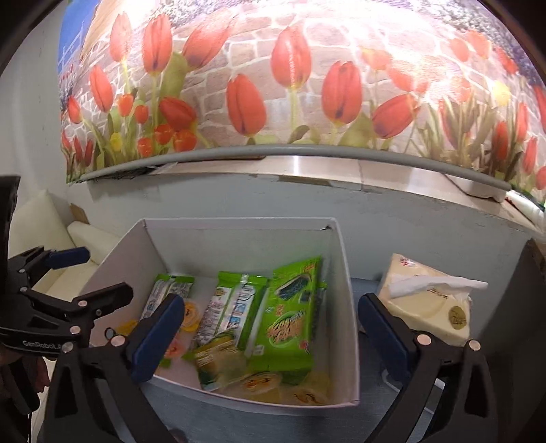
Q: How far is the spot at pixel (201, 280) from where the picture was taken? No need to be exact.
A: about 32 centimetres
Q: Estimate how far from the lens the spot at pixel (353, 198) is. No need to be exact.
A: about 32 centimetres
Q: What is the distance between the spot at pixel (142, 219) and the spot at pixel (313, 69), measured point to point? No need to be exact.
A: about 33 centimetres
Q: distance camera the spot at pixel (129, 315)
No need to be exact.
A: about 24 centimetres
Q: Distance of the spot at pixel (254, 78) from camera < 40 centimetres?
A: yes
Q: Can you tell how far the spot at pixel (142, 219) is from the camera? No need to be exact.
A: about 28 centimetres
